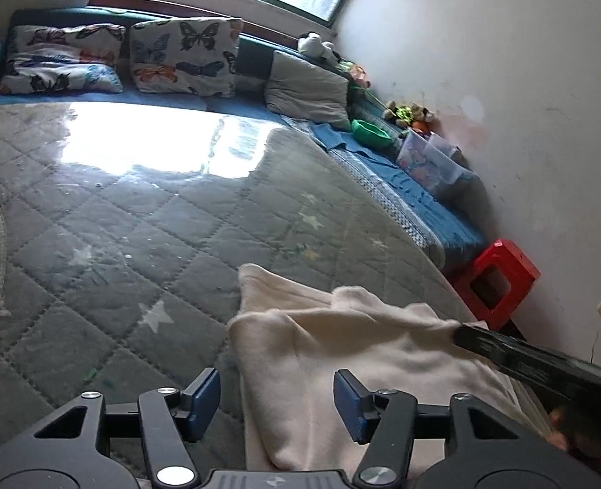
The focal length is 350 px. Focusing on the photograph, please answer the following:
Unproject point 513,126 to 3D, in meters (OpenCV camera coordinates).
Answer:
(1.241, -0.728, 1.661)

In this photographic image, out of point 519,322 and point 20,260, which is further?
point 519,322

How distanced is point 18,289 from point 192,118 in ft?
1.278

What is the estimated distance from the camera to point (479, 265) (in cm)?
152.0

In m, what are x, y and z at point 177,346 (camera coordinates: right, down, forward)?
(-0.072, 0.059, 0.187)

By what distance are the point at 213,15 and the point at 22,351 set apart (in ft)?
8.436

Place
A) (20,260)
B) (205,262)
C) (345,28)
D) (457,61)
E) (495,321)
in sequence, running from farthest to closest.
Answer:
1. (345,28)
2. (457,61)
3. (495,321)
4. (205,262)
5. (20,260)

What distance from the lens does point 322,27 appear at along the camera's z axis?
2683 mm

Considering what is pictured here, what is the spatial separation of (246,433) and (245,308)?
87 millimetres

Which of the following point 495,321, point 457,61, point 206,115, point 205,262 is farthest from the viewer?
point 457,61

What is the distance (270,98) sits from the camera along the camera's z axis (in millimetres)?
2002

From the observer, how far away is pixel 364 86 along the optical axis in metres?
2.408

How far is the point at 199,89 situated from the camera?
1713 mm

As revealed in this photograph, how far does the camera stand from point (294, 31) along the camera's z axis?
8.522 ft

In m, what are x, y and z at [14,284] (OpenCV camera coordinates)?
(-0.180, 0.018, 0.162)

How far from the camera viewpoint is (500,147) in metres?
1.744

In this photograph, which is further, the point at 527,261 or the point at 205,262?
the point at 527,261

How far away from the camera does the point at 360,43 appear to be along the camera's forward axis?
2.544 meters

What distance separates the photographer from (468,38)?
5.919 feet

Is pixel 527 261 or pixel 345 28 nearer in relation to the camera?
pixel 527 261

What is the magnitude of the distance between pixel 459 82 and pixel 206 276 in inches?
90.20

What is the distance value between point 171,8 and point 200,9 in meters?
0.316

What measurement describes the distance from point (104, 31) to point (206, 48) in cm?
56.9
